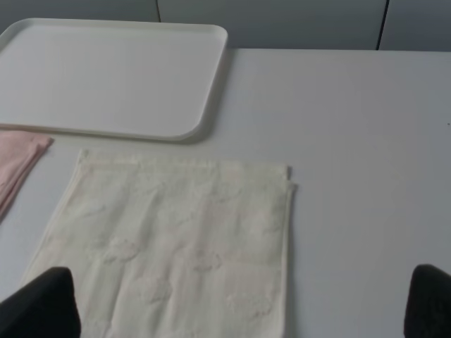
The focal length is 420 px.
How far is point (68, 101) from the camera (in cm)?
57.0
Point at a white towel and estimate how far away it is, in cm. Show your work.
Position in the image: (171, 246)
Edges: (42, 241), (286, 255)
Apparent span = √((286 − 42)² + (255 − 241)²) = 244 px
Physical span ≈ 23.9 cm
Depth = focal length × physical span ÷ apparent span = 420 × 23.9 ÷ 244 = 41.1 cm
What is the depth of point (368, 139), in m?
0.481
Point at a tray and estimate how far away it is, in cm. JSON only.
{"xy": [87, 77], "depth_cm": 60.1}
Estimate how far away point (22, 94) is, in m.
0.587
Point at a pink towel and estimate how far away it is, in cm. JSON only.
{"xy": [22, 148], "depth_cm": 51.5}
